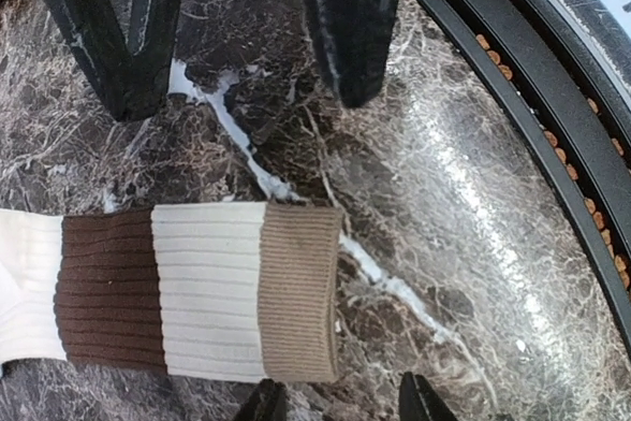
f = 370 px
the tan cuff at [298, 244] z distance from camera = 5 inches
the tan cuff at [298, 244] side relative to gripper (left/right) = left
